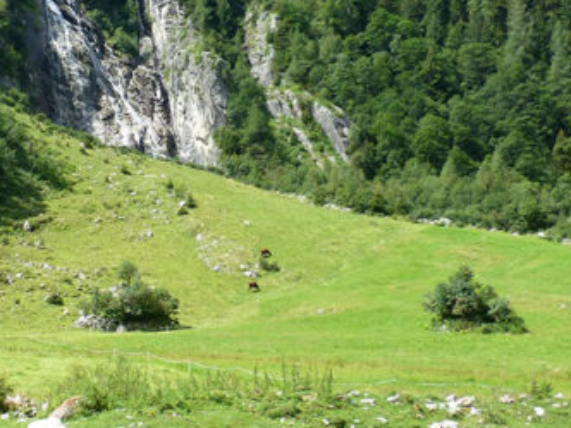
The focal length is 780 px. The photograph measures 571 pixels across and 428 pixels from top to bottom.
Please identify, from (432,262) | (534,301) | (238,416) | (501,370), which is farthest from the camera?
(432,262)

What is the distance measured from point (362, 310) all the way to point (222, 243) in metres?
19.5

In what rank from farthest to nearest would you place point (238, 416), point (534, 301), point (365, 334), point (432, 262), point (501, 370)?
point (432, 262) → point (534, 301) → point (365, 334) → point (501, 370) → point (238, 416)

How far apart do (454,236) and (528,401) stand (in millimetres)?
49531

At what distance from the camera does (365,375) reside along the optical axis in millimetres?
43044

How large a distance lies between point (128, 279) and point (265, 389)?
90.2 ft

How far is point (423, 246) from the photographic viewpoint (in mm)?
79428

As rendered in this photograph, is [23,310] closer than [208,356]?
No

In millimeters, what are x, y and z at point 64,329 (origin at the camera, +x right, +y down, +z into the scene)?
(-15803, 8209, 55207)

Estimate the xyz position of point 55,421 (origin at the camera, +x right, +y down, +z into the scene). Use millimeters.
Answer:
(-7181, 6420, 24380)

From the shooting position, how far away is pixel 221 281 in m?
69.1

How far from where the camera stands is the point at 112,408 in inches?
1129

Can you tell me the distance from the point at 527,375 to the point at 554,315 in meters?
17.4

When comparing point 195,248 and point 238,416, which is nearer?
point 238,416

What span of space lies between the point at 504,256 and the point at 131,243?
33697mm

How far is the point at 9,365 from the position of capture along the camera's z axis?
38603mm

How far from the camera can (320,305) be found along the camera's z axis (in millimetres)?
62696

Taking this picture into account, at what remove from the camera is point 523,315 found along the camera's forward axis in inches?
2374

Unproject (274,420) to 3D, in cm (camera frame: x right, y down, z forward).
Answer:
(-64, 703, 2884)

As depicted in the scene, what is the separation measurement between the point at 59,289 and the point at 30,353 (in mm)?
17666

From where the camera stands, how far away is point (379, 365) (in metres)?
46.1

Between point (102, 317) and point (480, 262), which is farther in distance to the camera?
point (480, 262)

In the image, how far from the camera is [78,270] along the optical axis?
6593 cm
